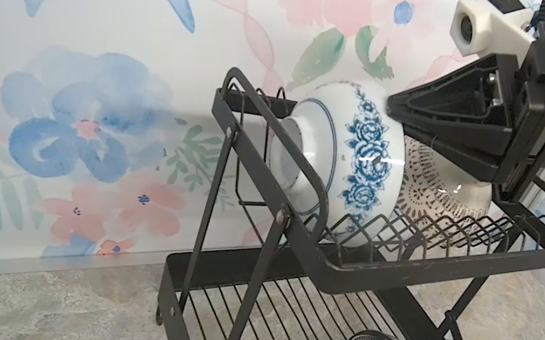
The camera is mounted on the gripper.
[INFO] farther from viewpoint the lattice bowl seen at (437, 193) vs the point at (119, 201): point at (119, 201)
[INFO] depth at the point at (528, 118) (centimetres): 23.3
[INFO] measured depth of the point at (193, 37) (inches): 19.0
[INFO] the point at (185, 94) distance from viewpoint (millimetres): 509
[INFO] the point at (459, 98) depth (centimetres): 29.4
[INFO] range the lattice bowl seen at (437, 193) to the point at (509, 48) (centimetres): 12.1
